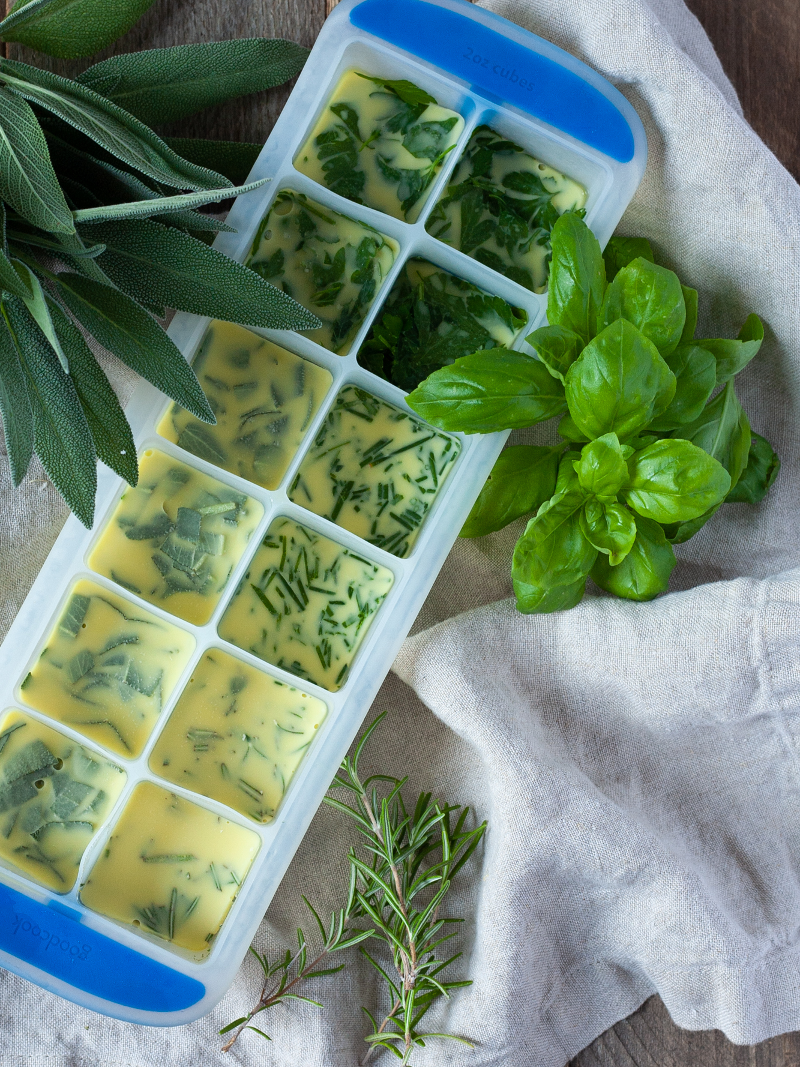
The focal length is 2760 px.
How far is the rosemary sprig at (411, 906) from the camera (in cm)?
82.5
